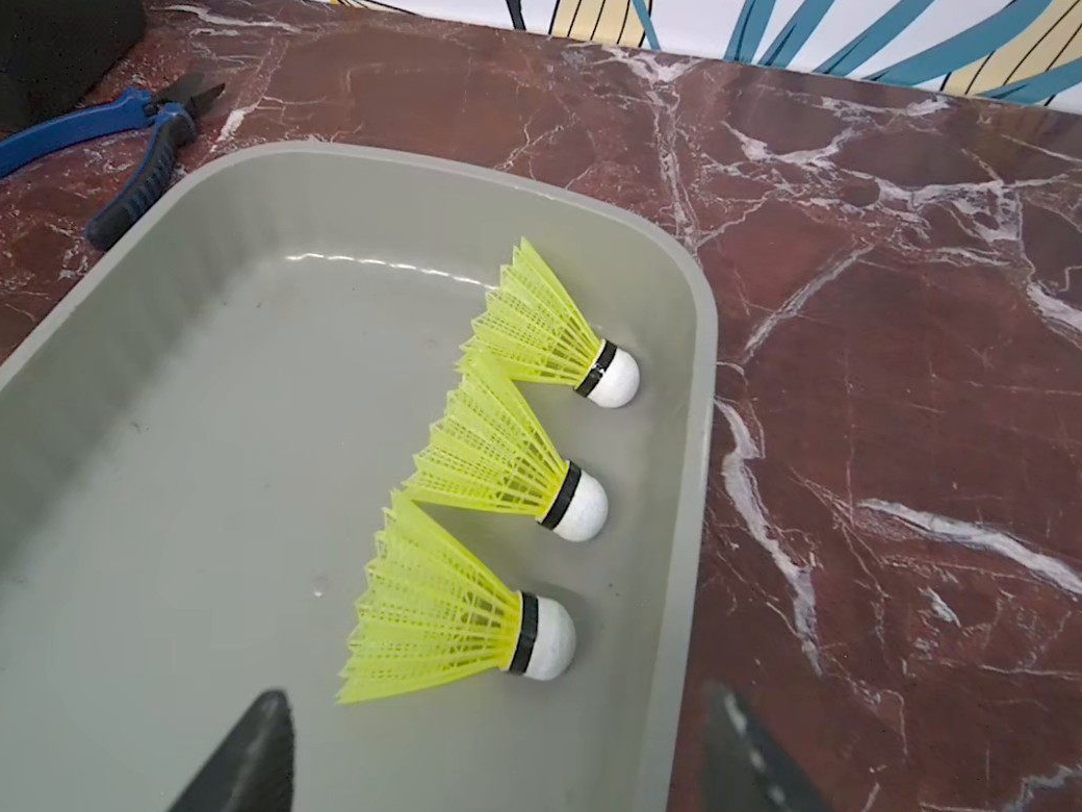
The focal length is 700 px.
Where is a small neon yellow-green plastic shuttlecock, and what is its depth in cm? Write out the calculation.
Pixel: (534, 330)
Endpoints: (490, 294), (639, 373)
Size in the image = sqrt((639 - 490)^2 + (373 - 294)^2) = 169 px
Real size: about 7.5 cm
Distance from the camera = focal length * real size / size in the image = 700 * 7.5 / 169 = 31.1 cm
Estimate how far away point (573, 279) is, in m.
0.35
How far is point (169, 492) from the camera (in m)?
0.30
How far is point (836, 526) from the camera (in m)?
0.30
